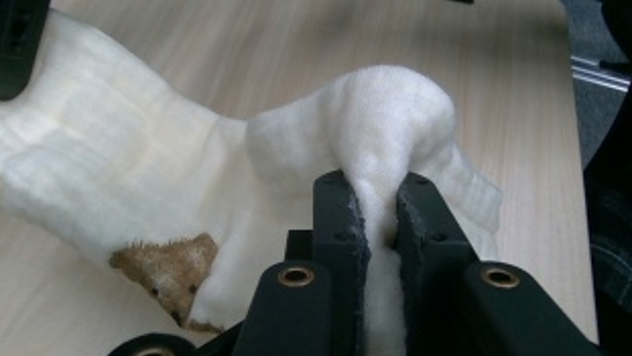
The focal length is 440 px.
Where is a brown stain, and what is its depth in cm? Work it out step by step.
Location: (167, 267)
Edge pixels: (147, 291), (195, 236)
Apparent size = √((195 - 147)² + (291 - 236)²) = 73 px
Real size ≈ 1.9 cm
Depth = focal length · real size / apparent size = 440 · 1.9 / 73 = 11.5 cm
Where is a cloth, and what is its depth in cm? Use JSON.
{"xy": [98, 155], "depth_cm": 13.3}
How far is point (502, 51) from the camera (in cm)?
30.5
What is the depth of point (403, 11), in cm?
31.5
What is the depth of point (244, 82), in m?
0.27
